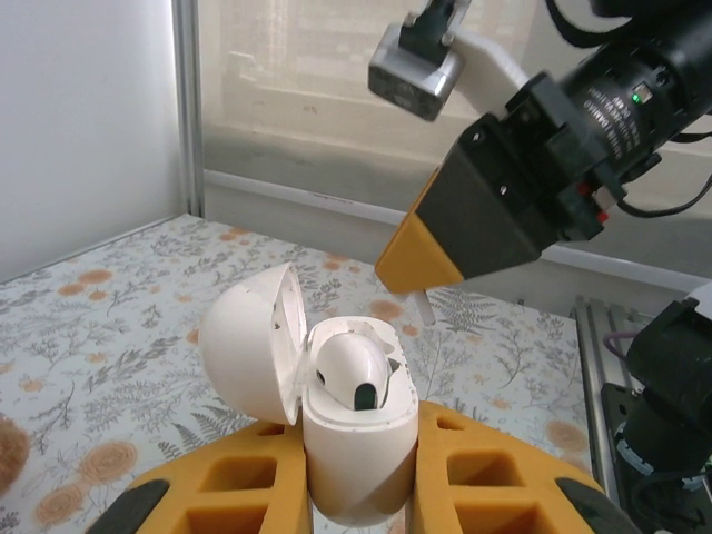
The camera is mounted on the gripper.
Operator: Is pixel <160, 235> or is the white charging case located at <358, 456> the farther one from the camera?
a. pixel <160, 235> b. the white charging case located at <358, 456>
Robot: a
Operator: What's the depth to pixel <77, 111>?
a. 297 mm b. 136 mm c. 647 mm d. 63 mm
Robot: c
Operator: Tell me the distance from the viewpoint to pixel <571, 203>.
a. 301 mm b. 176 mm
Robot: b
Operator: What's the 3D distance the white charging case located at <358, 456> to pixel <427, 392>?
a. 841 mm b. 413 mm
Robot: b
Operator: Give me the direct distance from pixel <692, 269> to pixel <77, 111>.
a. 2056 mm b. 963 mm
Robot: b
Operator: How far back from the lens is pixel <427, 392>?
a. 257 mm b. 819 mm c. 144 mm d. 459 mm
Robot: d
